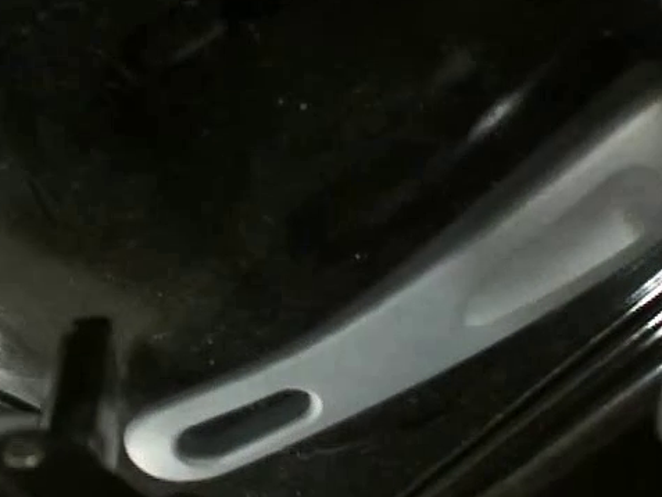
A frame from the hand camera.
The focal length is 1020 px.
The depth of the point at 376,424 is 393 mm.
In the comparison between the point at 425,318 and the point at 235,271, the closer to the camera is the point at 425,318.
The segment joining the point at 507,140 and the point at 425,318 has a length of 117 mm.
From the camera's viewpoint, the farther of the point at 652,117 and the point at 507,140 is the point at 507,140.
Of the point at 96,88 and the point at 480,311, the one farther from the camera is the point at 96,88.
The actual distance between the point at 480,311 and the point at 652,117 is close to 53 mm.
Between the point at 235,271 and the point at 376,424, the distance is 95 mm.
